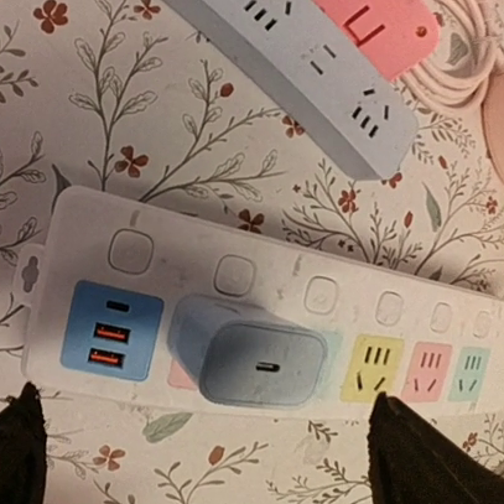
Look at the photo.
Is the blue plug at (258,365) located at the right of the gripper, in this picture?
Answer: Yes.
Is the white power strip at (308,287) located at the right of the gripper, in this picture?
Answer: Yes.
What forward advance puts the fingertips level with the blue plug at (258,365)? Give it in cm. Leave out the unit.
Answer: 2.6
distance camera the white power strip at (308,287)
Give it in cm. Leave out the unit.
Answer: 17.3
